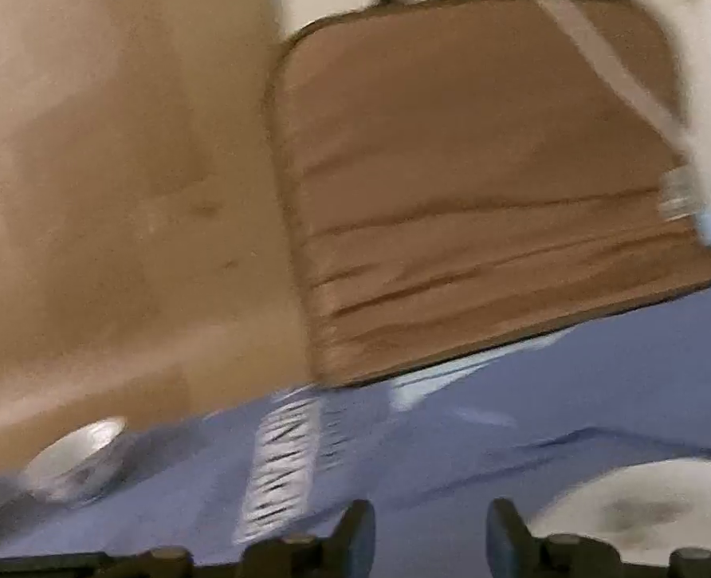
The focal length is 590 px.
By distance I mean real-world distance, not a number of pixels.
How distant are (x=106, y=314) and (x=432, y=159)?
0.330m

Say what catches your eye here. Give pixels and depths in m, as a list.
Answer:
- white plate (705, 530): 0.165 m

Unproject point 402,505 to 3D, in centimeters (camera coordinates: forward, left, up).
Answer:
(27.0, -2.1, -10.3)

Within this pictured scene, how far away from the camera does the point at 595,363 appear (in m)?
0.337

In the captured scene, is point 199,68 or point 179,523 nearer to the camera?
point 179,523

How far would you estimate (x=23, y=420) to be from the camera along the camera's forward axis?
0.550 m

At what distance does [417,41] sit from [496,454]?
0.345 metres

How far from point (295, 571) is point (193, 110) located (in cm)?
47.4

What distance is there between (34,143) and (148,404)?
274mm

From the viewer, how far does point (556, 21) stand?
46.3 cm

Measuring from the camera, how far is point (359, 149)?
493 millimetres

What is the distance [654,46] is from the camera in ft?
1.551

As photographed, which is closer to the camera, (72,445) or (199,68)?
(72,445)

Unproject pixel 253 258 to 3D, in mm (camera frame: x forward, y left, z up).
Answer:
(529, 92, 28)

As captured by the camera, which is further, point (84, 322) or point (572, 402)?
point (84, 322)

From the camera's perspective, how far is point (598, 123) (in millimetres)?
486

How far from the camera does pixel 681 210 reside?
1.657ft

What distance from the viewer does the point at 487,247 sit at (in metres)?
0.507
